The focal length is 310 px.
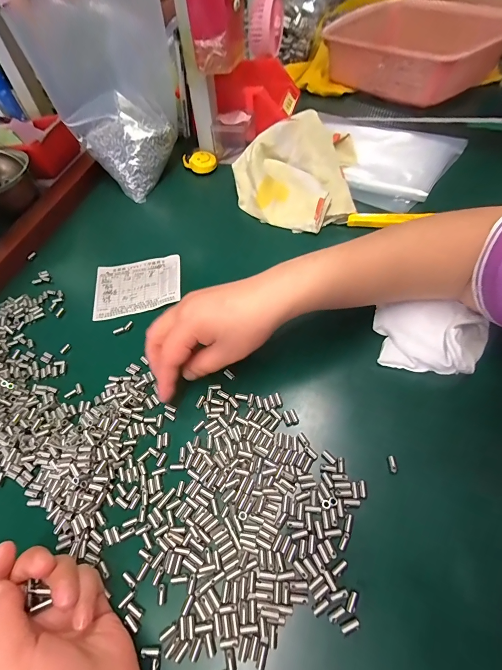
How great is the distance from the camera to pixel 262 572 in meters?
0.204

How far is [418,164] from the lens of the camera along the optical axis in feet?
1.551

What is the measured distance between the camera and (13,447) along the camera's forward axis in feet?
0.858

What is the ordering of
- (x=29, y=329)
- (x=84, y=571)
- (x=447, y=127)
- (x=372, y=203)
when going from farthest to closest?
(x=447, y=127) → (x=372, y=203) → (x=29, y=329) → (x=84, y=571)

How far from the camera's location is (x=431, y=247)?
274 millimetres

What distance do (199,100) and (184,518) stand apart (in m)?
0.555

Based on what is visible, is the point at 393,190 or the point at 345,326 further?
the point at 393,190

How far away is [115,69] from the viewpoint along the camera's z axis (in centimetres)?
43.9

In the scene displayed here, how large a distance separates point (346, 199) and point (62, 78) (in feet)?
1.374

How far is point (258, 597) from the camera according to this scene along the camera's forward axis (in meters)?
0.195

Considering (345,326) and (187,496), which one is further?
(345,326)

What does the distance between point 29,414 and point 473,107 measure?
796 millimetres

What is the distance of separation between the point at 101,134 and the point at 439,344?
0.542 meters

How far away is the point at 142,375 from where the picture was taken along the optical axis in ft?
1.005

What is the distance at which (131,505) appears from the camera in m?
0.234

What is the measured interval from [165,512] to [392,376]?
0.778ft

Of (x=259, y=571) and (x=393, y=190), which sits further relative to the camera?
(x=393, y=190)

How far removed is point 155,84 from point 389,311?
443mm

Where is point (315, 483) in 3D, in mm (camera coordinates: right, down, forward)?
(51, 121, 239)

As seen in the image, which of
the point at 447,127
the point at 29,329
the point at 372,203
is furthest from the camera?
the point at 447,127

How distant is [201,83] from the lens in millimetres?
470

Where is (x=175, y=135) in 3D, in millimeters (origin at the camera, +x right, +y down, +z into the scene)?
(-121, -306, 510)

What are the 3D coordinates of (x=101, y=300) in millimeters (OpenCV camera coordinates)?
(-188, -40, 378)
